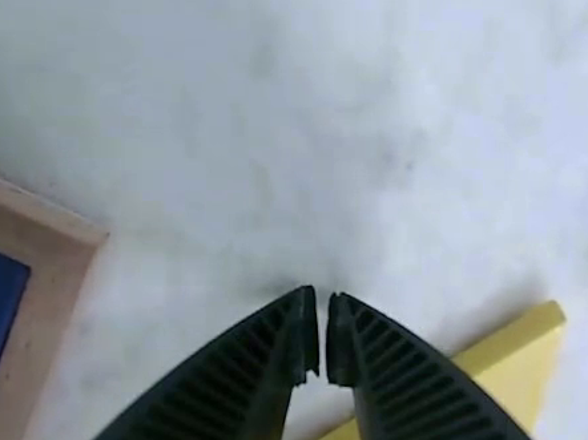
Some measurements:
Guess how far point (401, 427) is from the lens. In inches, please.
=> 3.4 in.
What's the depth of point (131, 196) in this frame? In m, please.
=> 0.118 m.
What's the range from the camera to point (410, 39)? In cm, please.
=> 10.0 cm.
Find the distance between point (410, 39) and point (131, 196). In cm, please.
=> 6.0 cm.
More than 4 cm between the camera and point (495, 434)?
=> Yes.
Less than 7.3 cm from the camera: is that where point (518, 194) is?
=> No.
